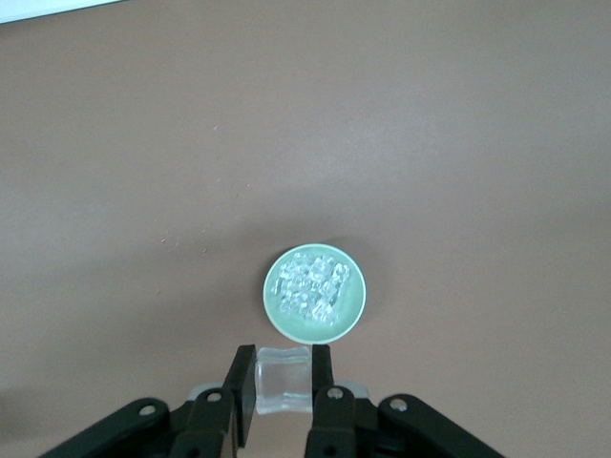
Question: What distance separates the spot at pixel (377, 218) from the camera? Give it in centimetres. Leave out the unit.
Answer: 52.9

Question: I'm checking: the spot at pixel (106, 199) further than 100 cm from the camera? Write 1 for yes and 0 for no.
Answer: 0

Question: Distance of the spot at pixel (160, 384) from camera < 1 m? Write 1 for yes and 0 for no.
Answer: 1

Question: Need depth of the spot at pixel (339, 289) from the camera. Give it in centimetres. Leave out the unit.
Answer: 51.1

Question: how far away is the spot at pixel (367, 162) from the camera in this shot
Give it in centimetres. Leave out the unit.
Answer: 52.1

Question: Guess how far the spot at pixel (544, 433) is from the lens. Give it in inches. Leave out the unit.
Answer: 22.3

